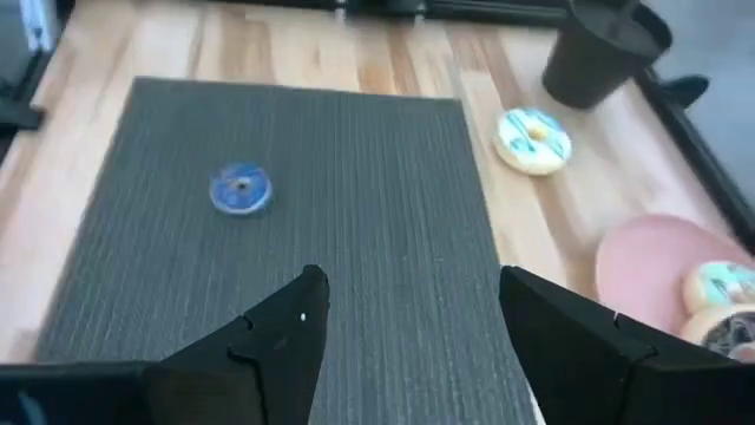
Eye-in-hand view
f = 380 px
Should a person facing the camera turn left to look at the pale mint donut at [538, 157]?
Yes
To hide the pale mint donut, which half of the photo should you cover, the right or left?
Right
